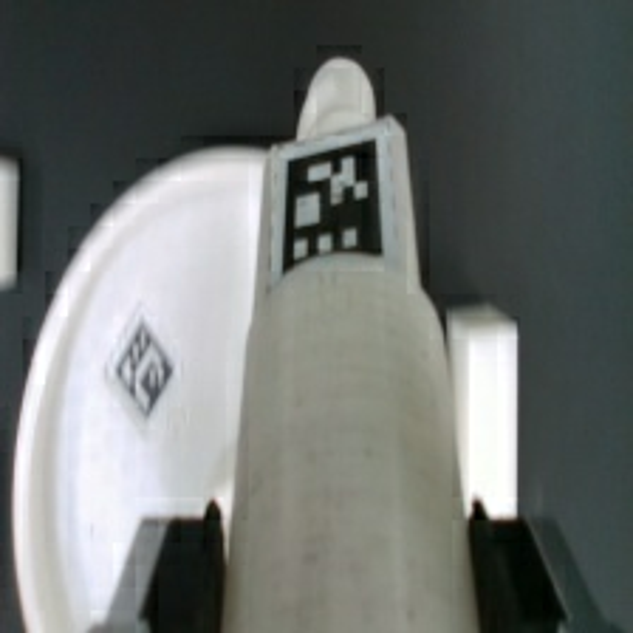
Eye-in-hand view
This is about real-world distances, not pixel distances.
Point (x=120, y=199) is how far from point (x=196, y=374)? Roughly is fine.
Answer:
About 2 inches.
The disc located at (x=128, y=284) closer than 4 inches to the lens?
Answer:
no
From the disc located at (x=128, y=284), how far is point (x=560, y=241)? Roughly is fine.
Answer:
Roughly 8 inches in a straight line.
